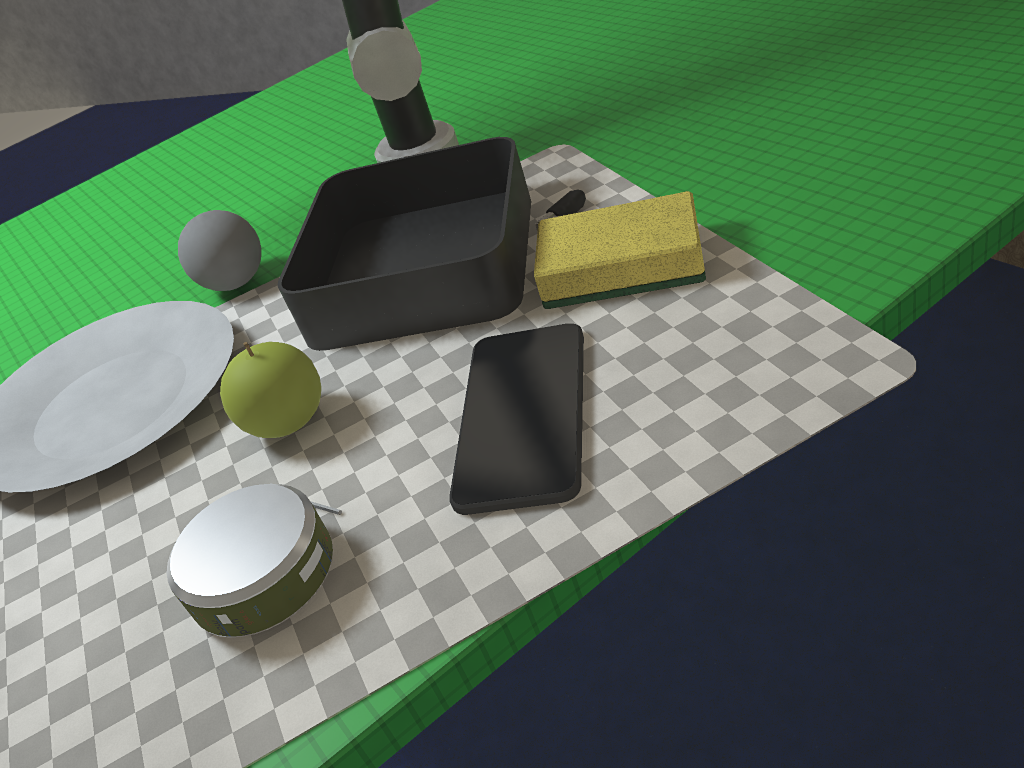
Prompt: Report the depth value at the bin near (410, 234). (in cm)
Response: 78.4 centimeters

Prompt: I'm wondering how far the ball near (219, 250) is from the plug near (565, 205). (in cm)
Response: 27.8 centimeters

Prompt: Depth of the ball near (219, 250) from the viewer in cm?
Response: 75.3 centimeters

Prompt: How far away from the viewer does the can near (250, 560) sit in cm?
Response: 49.3 centimeters

